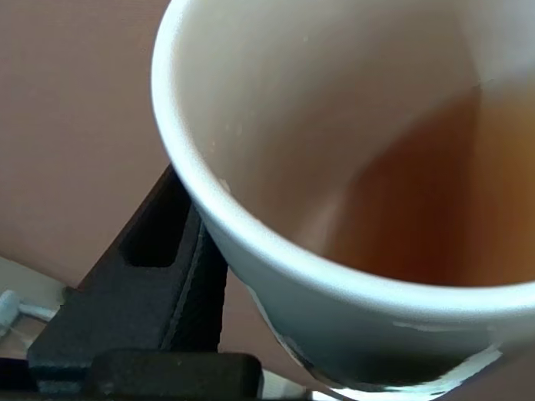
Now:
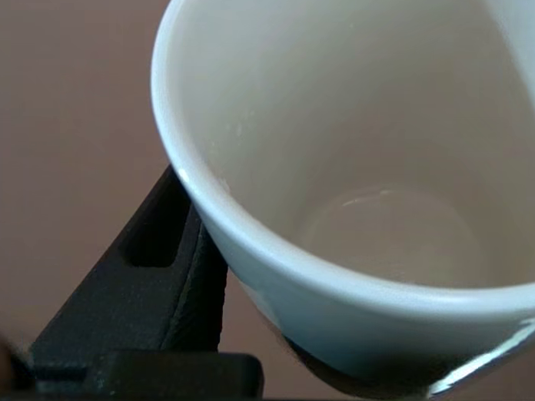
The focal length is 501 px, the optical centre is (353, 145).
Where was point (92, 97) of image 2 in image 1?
out of view
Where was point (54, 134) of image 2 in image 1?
out of view
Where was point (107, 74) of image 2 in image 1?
out of view
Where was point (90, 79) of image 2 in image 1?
out of view
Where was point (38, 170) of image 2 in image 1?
out of view
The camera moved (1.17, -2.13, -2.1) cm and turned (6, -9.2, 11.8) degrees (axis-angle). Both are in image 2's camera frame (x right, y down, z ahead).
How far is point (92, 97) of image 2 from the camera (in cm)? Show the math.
In image 1: out of view, so can't triangulate
Estimated depth ~ 31.3 cm
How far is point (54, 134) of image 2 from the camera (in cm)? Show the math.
In image 1: out of view, so can't triangulate
Estimated depth ~ 32.2 cm
